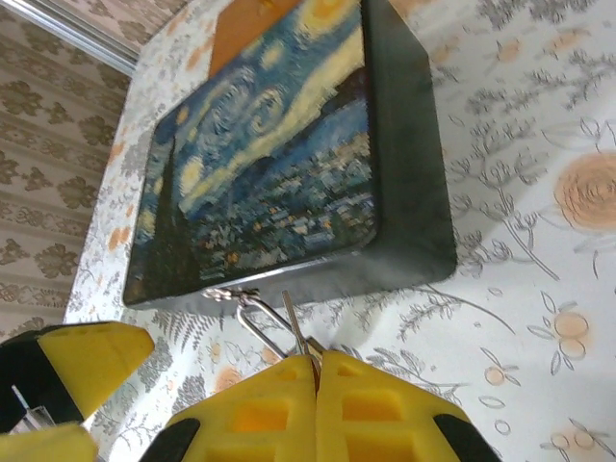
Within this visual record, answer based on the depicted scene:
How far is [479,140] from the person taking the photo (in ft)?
0.734

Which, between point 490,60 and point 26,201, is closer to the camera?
point 490,60

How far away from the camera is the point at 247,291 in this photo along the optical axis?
22.2 centimetres

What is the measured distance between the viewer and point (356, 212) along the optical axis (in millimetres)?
160

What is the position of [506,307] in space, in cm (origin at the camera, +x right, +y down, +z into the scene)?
(10.0, 3.9, 19.0)

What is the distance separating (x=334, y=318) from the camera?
0.260 metres

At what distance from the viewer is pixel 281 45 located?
0.239 metres

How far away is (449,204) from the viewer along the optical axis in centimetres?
22.6

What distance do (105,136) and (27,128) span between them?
13.8 centimetres

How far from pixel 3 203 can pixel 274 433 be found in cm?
82.5

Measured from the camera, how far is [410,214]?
17.2 centimetres

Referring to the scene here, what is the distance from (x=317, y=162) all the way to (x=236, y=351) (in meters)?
0.203

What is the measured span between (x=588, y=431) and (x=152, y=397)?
0.379 m

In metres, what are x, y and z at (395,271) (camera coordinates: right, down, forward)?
(0.042, 0.020, 0.187)

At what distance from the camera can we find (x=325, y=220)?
0.171 metres

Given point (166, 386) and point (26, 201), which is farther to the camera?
point (26, 201)

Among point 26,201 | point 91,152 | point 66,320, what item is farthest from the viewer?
point 91,152

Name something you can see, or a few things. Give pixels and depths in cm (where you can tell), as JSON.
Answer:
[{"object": "key", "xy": [296, 332]}, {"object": "hasp", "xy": [231, 294], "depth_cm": 22.5}]
